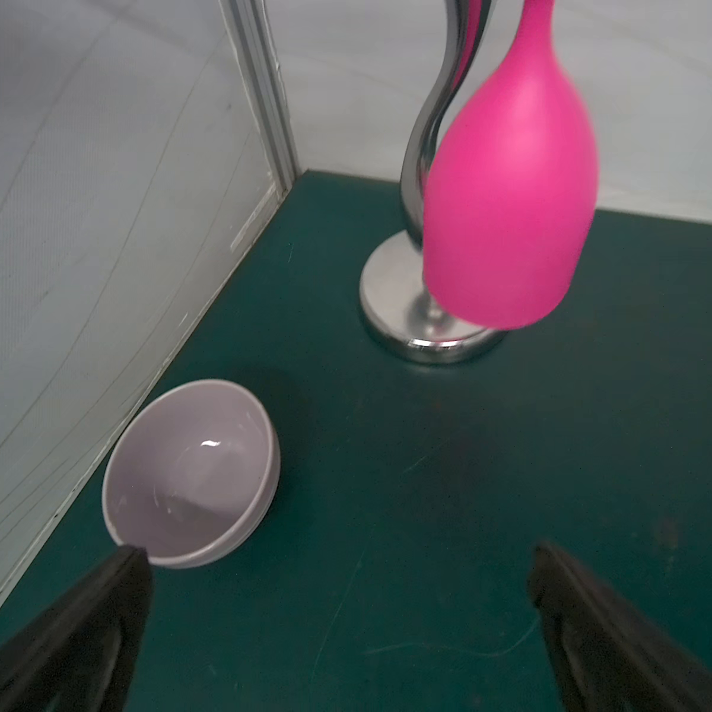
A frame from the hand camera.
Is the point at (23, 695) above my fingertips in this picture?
no

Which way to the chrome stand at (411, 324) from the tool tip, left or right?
right

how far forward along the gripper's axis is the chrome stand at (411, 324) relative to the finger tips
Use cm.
25.3 cm

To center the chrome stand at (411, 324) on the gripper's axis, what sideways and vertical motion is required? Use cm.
right: 6.2 cm and down: 5.4 cm

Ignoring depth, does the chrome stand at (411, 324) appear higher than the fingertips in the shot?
yes

